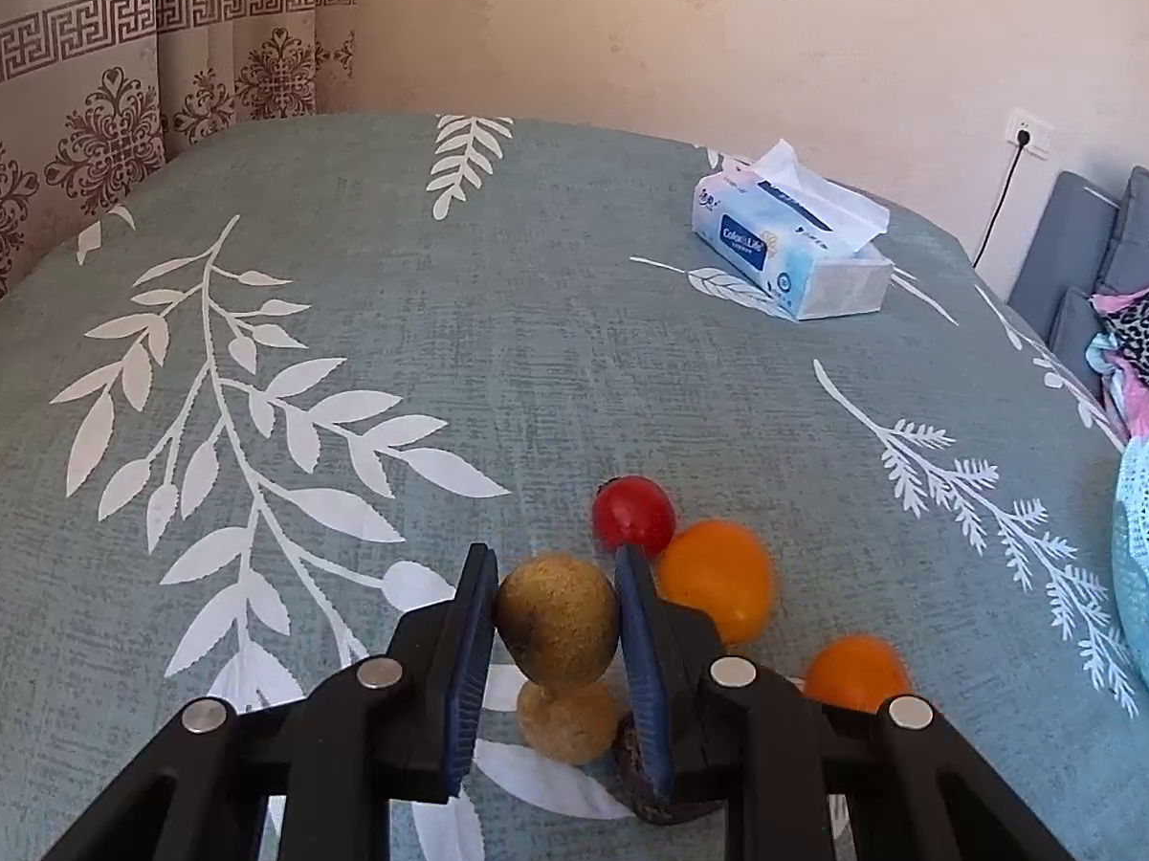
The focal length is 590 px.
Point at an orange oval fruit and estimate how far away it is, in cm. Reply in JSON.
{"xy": [713, 566], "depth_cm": 16.8}
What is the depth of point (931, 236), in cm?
48.4
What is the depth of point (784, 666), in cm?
17.3
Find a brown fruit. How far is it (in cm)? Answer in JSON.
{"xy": [553, 614], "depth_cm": 10.6}
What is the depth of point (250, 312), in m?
0.264
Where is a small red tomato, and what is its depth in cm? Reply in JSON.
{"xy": [633, 511], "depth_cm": 19.0}
